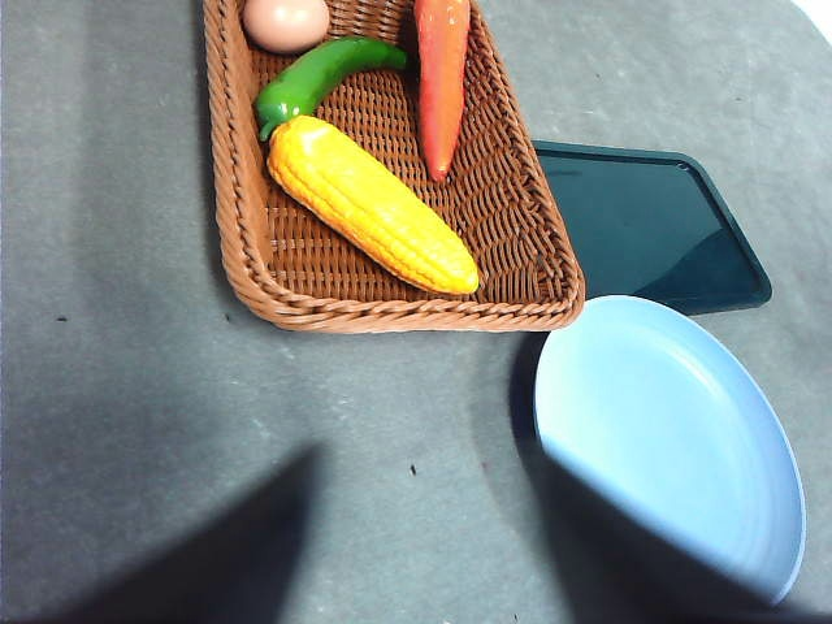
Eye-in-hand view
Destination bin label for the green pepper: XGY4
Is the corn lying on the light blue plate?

No, the corn is in the basket.

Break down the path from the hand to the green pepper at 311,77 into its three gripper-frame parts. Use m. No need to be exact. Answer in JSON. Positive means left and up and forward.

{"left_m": 0.07, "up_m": 0.08, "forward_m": 0.29}

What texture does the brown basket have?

A woven, wicker-like texture.

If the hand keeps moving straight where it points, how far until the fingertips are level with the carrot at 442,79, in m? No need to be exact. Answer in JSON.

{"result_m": 0.33}

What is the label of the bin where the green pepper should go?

XGY4

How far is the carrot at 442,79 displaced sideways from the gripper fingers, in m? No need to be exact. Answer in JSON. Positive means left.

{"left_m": -0.01}

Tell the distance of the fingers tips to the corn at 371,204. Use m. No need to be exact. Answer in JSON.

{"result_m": 0.22}

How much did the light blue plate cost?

Can't tell from the photo.

